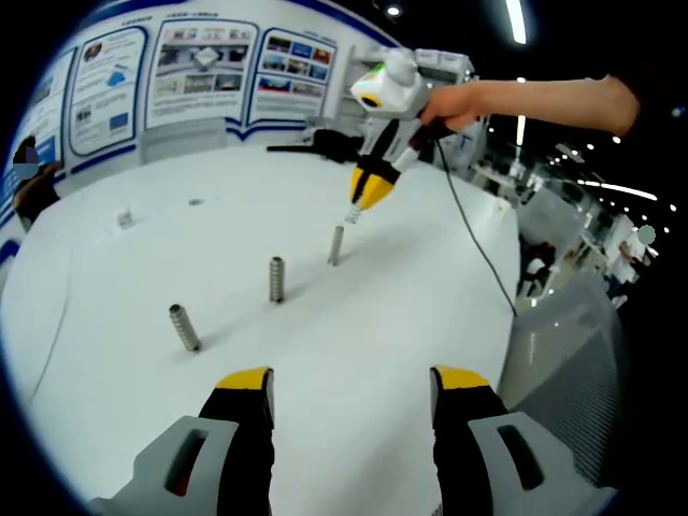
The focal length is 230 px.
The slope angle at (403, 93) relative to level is 81 degrees.
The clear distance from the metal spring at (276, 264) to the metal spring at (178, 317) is 9.4 cm.
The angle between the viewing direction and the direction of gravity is 55 degrees.
